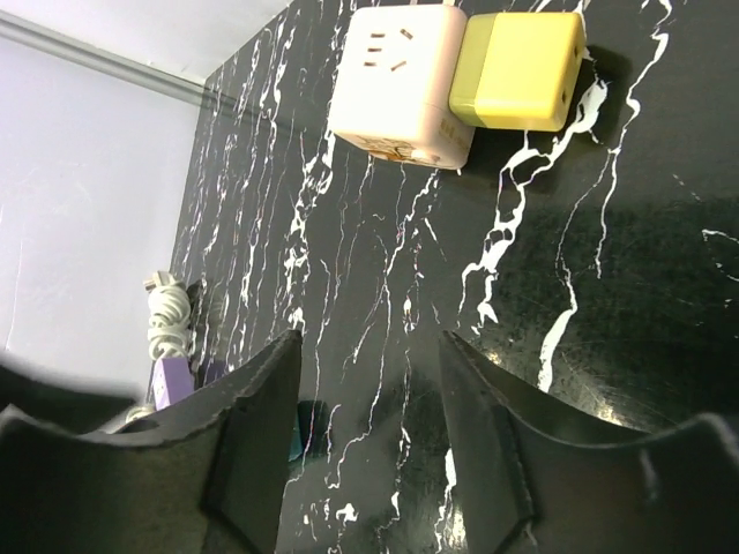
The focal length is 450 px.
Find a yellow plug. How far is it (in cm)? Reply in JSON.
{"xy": [520, 60], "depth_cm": 17.4}
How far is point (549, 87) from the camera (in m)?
0.17
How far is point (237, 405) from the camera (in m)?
0.09
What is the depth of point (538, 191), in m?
0.20
